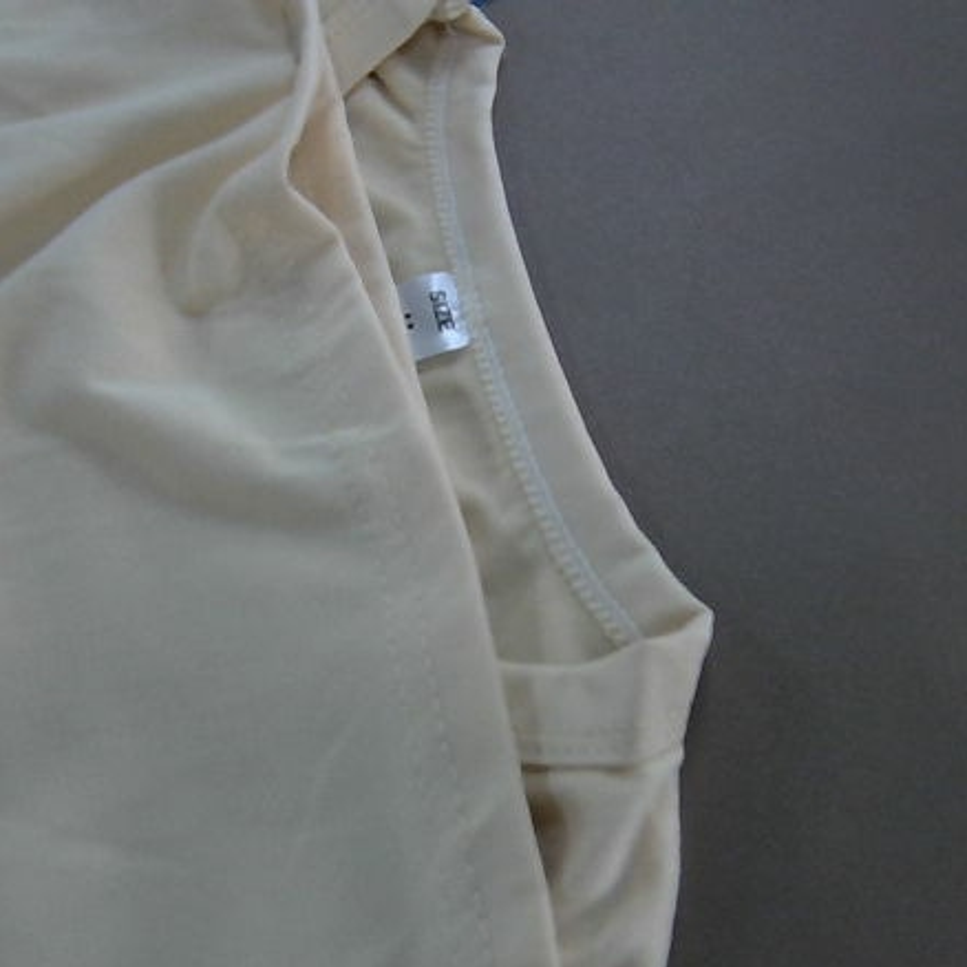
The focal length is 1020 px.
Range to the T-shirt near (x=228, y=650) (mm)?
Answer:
Close to 188 mm.
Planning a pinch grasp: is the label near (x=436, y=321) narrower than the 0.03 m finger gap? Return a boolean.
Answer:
true
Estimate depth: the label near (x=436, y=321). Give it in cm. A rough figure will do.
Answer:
About 21 cm from the camera.
